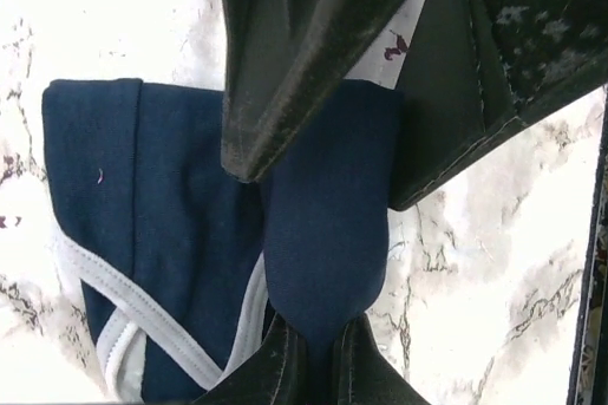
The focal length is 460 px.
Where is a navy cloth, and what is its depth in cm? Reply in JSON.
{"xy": [144, 195], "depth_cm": 13.1}
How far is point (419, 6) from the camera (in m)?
0.16
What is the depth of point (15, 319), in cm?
13.6
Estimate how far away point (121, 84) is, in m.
0.13
